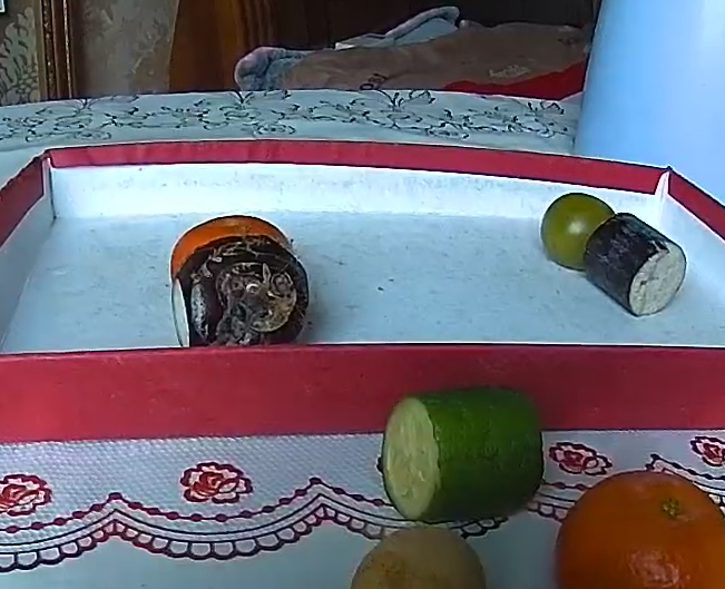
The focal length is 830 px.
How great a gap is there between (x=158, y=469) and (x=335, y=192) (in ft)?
0.682

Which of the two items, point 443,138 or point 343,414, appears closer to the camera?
point 343,414

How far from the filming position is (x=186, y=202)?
1.258 ft

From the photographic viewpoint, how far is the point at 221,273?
0.807 ft

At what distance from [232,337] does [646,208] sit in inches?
10.47

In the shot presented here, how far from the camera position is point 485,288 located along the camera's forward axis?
33.4 cm

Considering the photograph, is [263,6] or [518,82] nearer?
[263,6]

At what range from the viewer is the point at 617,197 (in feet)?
1.375

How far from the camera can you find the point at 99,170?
0.371 meters

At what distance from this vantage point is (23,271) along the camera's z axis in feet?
1.034

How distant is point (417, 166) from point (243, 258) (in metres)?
0.169

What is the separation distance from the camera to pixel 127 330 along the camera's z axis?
283 millimetres

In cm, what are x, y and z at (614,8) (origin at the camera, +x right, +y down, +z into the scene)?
(15.5, -18.1, 47.9)

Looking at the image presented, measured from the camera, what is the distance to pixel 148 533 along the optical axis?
19.2 centimetres

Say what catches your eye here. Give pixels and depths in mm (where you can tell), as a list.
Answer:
- light blue kettle [719,35]: 440 mm
- red tray [391,396]

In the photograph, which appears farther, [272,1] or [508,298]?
[272,1]

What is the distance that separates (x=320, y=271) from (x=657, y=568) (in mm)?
206

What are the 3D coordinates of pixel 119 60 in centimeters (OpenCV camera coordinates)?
(-35.5, -36.9, 120.8)
